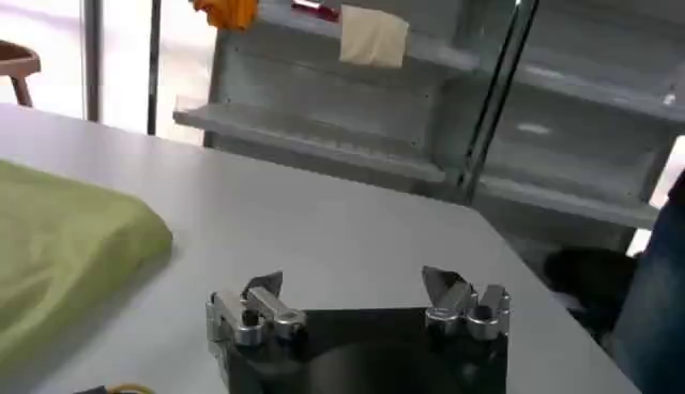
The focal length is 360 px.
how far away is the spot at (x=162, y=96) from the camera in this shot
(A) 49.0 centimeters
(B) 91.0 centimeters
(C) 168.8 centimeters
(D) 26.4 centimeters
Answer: C
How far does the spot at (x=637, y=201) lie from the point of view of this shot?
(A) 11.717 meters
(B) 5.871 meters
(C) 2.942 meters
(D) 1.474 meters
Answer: D
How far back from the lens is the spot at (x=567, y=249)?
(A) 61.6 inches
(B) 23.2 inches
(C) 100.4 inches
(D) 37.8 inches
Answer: A
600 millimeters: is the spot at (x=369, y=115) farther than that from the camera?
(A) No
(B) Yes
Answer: B
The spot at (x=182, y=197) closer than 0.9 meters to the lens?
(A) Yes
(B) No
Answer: A
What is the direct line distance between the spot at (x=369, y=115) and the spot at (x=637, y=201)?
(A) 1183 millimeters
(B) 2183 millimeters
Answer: A
